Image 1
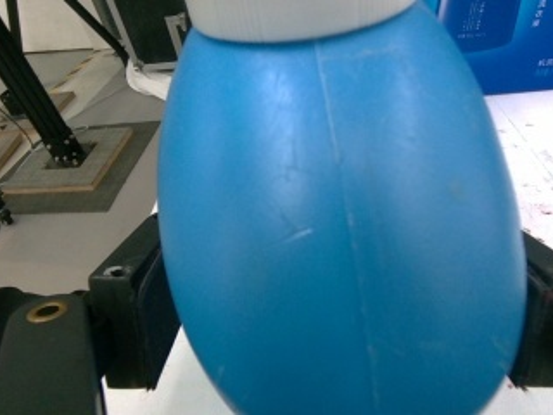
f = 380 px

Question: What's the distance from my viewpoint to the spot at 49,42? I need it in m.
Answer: 2.74

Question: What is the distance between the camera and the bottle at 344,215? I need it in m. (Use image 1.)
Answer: 0.05

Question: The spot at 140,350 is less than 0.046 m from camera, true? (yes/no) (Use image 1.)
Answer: No.

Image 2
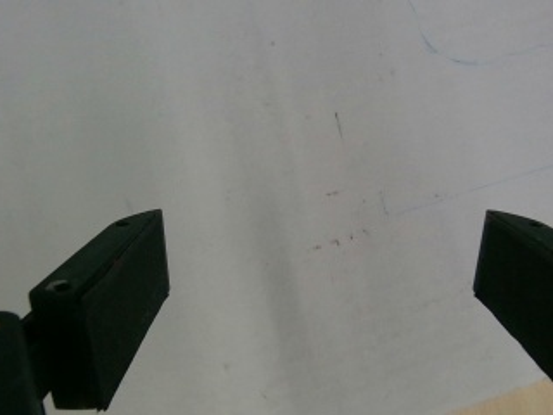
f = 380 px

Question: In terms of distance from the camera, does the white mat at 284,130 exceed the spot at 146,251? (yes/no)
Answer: Yes.

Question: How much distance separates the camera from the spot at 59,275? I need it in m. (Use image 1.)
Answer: 1.17

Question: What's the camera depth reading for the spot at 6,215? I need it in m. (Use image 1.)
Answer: 1.37

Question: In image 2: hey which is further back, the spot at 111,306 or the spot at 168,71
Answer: spot at 168,71

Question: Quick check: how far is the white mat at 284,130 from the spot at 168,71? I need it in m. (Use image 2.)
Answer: 0.07

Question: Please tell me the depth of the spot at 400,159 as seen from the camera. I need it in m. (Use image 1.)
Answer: 0.05

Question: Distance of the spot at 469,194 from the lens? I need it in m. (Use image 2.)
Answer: 0.22

